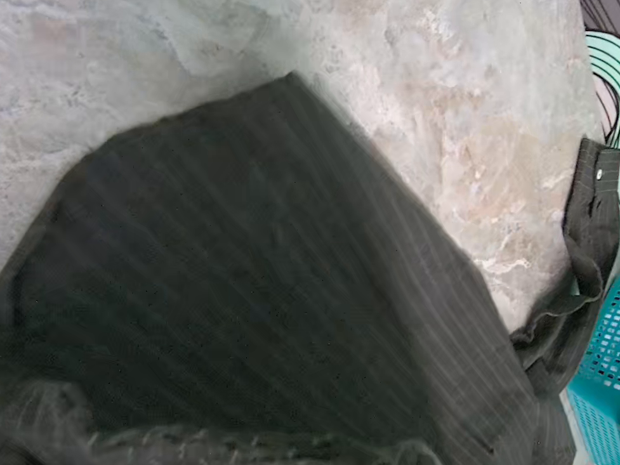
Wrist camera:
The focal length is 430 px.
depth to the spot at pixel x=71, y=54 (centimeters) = 19
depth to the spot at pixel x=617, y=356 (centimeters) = 50
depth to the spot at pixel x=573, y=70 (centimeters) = 40
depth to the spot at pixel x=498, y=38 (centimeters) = 33
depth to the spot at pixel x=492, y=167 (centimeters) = 36
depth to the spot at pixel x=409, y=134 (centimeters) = 30
